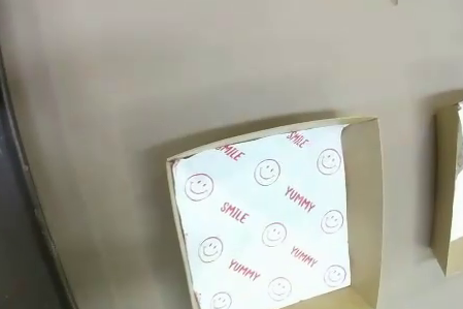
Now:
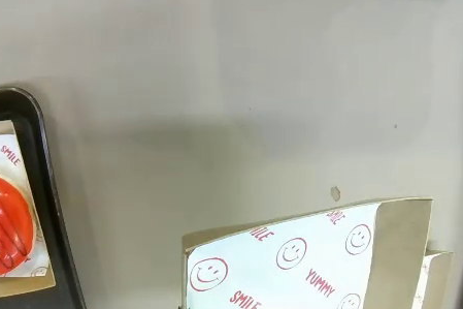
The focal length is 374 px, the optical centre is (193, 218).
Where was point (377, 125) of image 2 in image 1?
out of view
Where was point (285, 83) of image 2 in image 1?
out of view
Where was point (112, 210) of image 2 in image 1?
[74, 1]
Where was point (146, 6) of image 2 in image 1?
out of view
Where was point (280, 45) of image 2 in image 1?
out of view
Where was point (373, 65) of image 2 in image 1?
out of view
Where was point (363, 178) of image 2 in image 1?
out of view
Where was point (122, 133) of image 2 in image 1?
out of view
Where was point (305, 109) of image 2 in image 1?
out of view
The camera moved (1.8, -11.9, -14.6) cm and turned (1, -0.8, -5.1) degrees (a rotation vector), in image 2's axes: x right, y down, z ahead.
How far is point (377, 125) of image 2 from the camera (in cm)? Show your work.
Same point in image 1: out of view, so can't triangulate
Depth ~ 33.8 cm
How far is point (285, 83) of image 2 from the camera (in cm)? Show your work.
Same point in image 1: out of view, so can't triangulate
Depth ~ 31.3 cm
